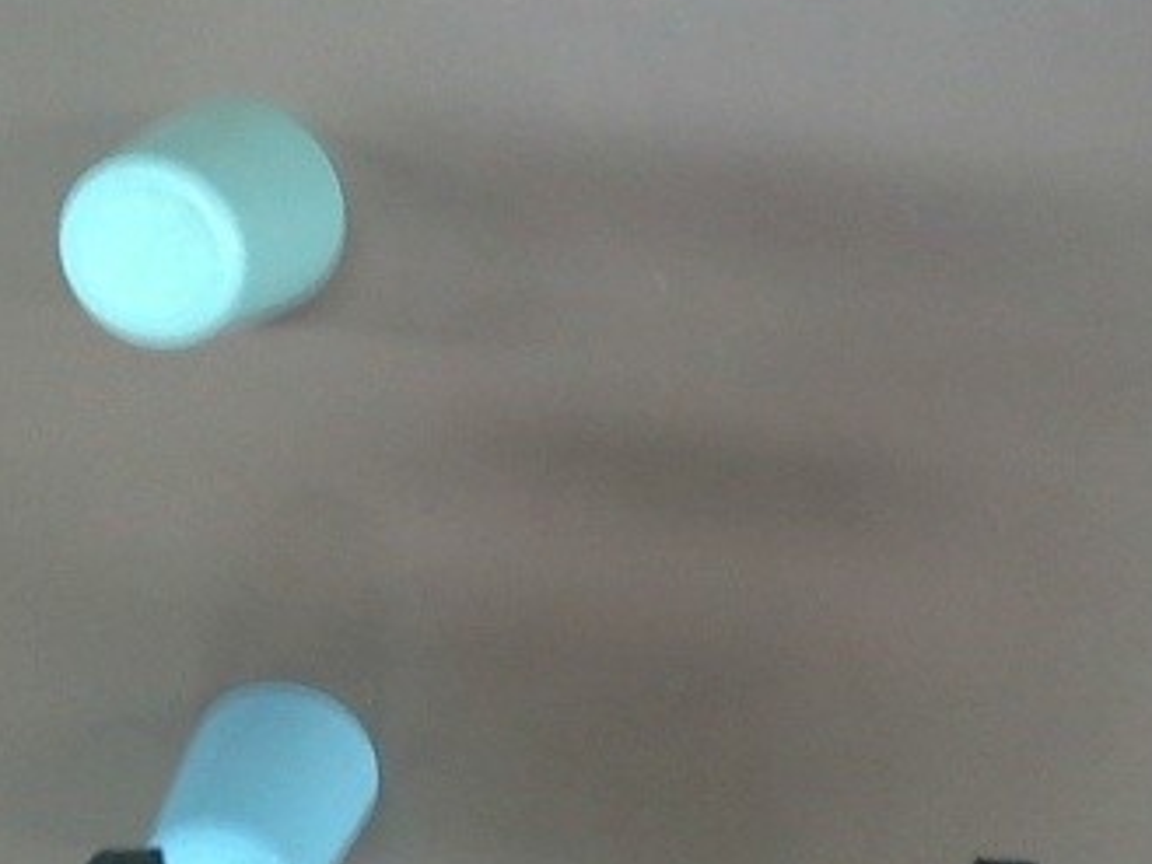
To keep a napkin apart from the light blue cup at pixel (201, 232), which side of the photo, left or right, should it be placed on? right
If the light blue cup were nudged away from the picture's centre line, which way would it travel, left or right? left
